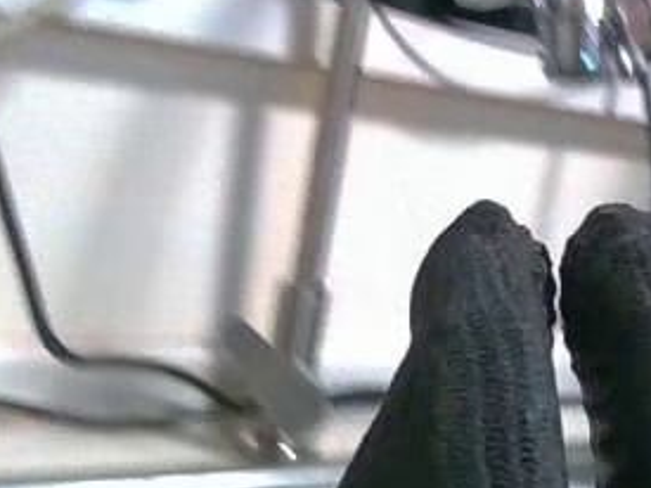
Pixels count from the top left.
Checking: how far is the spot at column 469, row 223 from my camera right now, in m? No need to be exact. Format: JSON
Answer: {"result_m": 0.09}
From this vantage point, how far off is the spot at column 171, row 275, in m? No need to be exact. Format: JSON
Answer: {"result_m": 0.54}
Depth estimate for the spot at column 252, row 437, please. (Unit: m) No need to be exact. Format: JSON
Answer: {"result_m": 0.52}
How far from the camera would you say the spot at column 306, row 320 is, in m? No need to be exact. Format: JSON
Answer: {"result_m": 0.51}
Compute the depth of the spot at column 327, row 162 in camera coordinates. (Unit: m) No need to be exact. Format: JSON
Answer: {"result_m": 0.48}
